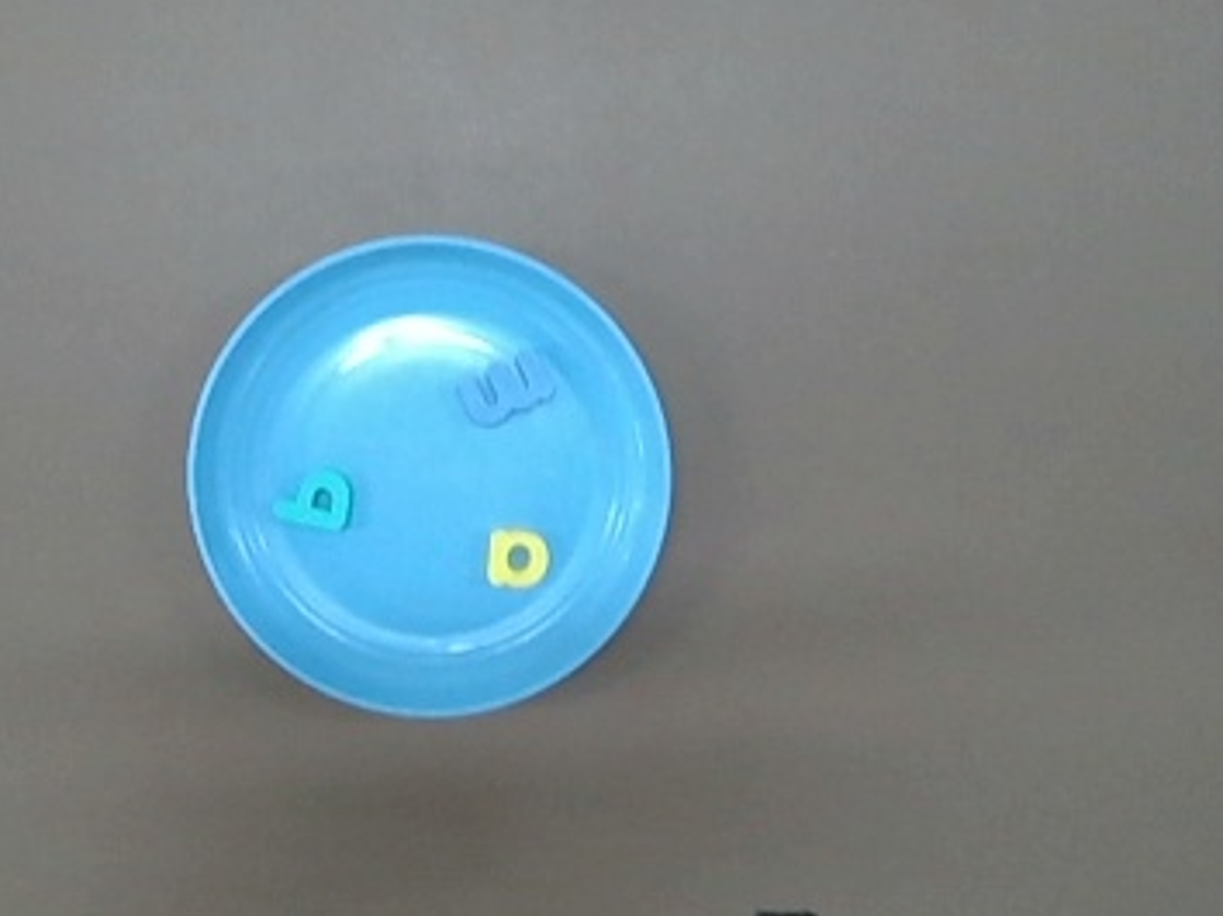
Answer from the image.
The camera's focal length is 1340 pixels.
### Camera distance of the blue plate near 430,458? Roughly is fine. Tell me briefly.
From the viewpoint of this photo, the blue plate near 430,458 is 57 centimeters away.

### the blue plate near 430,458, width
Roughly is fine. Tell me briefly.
The real-world width of the blue plate near 430,458 is close to 20 centimeters.

